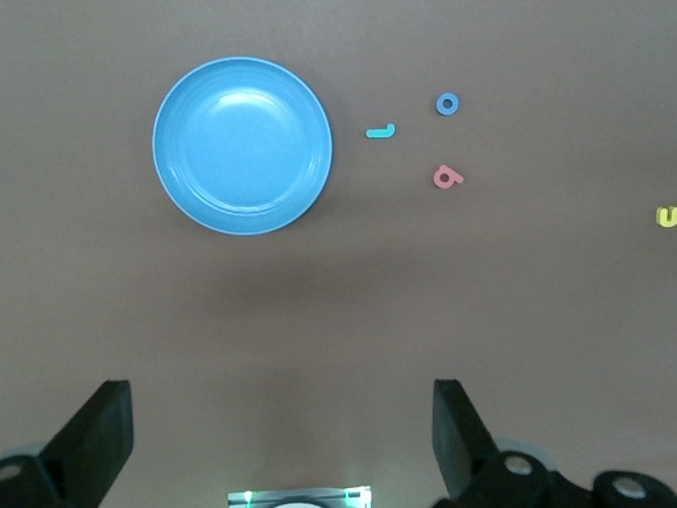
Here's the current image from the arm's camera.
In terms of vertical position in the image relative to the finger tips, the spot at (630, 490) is further down.
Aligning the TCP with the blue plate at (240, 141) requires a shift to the left.
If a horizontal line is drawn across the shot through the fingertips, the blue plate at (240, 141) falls above it.
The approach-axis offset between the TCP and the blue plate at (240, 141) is 42.7 centimetres.
